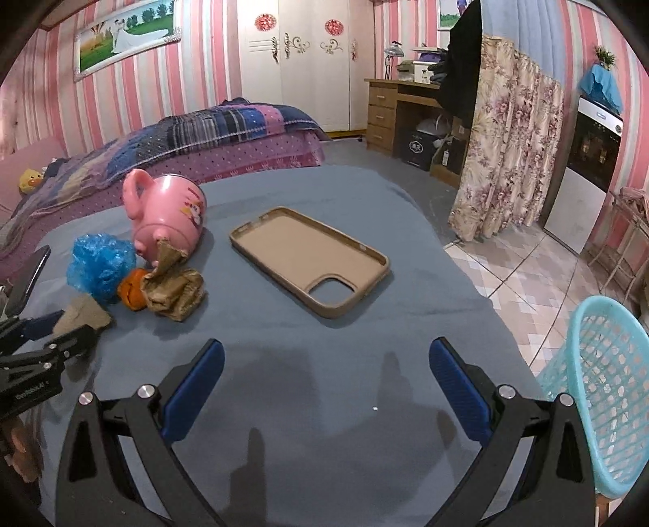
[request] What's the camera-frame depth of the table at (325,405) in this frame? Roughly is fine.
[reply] roughly 123 millimeters
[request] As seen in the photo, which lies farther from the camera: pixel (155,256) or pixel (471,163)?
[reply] pixel (471,163)
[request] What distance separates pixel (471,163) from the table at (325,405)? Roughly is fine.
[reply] roughly 1020 millimeters
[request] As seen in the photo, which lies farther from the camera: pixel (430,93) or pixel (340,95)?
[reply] pixel (340,95)
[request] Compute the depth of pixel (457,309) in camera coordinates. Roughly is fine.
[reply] roughly 170 millimeters
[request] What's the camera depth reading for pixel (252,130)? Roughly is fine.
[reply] roughly 935 millimeters
